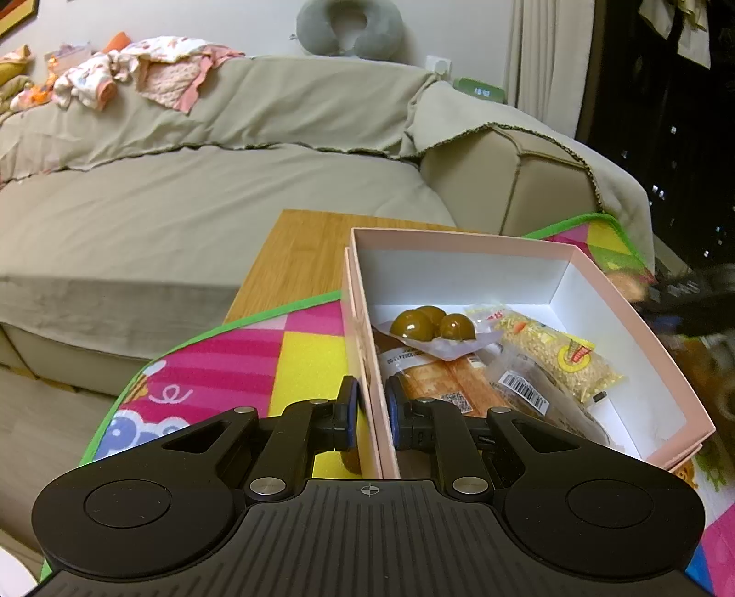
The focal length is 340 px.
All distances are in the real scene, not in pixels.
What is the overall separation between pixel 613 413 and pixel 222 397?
0.26 meters

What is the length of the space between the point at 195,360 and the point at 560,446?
8.20 inches

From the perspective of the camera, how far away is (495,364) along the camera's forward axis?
7.07 inches

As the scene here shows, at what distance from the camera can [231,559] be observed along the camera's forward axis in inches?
1.51

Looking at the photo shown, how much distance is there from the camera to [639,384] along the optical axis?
177 millimetres

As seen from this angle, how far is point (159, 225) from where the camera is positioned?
484 millimetres

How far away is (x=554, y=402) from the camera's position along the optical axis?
0.16m

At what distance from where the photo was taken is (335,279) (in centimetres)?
30.2

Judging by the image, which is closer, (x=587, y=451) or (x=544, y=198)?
(x=587, y=451)

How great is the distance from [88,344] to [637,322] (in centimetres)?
77.4

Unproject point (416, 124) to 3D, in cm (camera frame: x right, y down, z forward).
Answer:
(11.1, -42.5, 73.4)

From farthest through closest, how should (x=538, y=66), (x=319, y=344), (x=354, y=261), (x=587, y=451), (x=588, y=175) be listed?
(x=538, y=66) > (x=588, y=175) > (x=319, y=344) > (x=354, y=261) > (x=587, y=451)

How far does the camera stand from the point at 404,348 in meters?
0.19

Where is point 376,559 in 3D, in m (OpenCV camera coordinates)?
(0.001, 0.039, 0.041)

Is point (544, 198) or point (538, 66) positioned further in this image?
point (538, 66)

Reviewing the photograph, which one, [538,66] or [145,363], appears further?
[538,66]

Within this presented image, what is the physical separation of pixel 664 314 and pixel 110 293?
78.4 centimetres

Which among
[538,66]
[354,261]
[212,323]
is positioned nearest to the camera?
[354,261]

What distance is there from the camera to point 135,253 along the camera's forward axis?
0.44 metres

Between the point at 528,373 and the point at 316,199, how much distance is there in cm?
50.3

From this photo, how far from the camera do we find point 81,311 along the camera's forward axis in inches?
17.21

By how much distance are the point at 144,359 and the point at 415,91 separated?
0.91m

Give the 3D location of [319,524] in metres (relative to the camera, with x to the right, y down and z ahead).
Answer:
(-0.008, 0.037, 0.049)
